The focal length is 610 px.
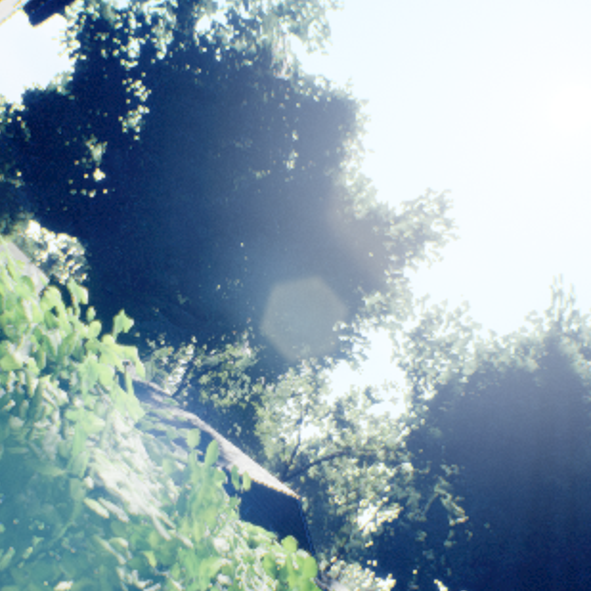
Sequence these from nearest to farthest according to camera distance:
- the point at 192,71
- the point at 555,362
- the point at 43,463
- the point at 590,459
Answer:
1. the point at 43,463
2. the point at 590,459
3. the point at 555,362
4. the point at 192,71

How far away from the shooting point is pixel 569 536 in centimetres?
2591

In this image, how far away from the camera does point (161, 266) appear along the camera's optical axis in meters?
39.6

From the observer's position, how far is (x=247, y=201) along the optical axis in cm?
3897

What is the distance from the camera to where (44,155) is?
37.0 m

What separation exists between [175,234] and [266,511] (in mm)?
18188

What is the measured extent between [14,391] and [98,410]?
26 cm

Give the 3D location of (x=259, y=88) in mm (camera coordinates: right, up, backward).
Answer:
(-2366, 11746, -37517)

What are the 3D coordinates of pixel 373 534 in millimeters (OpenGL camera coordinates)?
(8869, -27865, -69031)

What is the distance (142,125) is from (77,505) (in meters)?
45.0

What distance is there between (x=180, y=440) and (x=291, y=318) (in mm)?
10687

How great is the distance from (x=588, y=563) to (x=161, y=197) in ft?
103

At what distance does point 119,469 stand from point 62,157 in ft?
132

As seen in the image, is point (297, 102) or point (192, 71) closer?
point (297, 102)

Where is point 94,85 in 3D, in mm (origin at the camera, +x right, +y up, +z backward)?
(-12783, 12931, -39263)

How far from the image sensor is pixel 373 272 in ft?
116

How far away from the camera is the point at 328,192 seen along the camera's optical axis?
37.9 m

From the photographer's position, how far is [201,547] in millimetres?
1626

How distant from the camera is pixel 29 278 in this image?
4.00 feet

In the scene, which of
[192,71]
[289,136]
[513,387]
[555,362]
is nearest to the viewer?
[555,362]

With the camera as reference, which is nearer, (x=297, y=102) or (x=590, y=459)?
(x=590, y=459)

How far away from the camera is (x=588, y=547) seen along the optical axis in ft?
82.6

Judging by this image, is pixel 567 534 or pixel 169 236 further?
pixel 169 236
